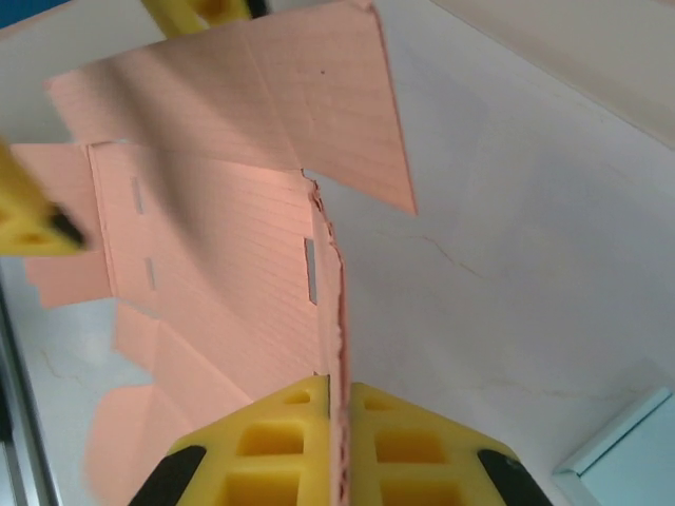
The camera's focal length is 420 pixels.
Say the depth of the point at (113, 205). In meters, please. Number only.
0.238
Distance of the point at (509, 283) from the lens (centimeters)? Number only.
40.4
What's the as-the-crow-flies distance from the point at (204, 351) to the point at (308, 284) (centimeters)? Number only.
10.4
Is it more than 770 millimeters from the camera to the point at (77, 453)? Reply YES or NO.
NO
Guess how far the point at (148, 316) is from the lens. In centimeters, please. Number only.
24.6
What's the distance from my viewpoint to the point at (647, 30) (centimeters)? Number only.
44.4
